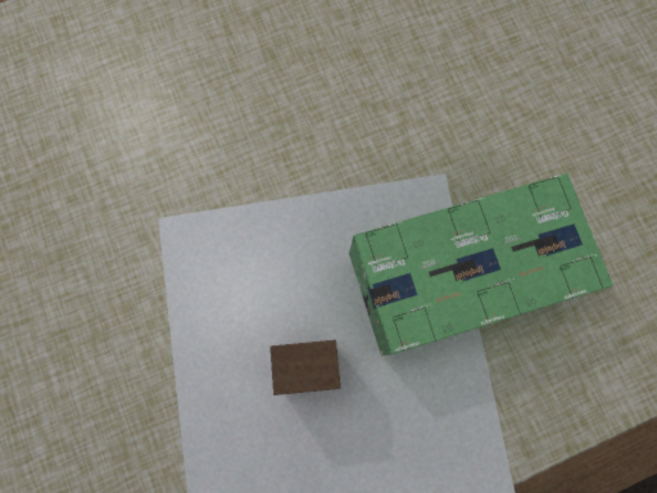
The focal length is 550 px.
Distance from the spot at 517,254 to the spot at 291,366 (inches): 8 inches
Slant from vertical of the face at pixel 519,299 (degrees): 90 deg
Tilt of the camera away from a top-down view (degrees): 12 deg
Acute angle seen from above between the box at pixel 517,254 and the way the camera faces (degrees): 70 deg
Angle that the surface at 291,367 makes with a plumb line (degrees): 90 deg
